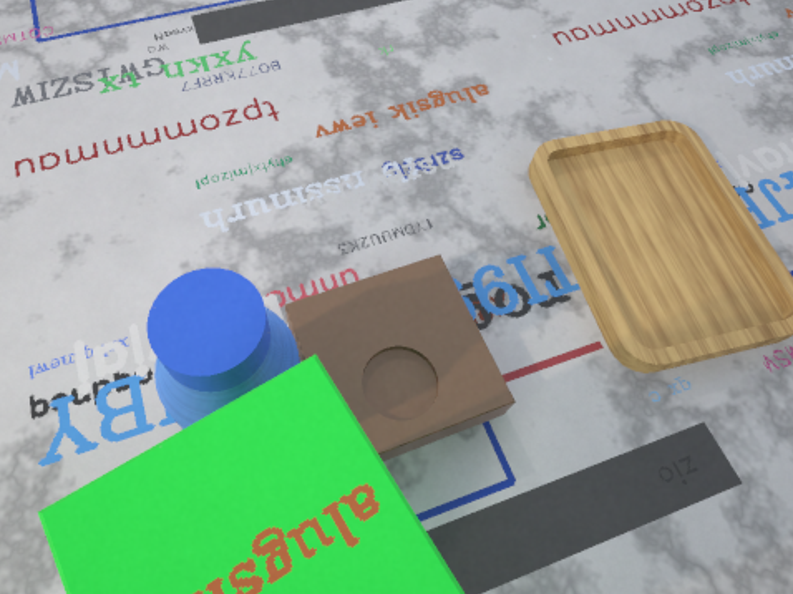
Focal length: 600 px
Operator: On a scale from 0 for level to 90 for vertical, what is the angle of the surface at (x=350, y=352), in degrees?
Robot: 0
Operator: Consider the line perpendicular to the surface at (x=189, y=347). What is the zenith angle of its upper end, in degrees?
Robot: 0
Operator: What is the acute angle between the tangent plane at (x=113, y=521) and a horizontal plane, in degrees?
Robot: 0
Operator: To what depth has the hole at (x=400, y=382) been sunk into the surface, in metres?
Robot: 0.004
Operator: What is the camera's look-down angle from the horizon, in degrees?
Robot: 64
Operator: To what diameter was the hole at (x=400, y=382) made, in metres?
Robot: 0.031
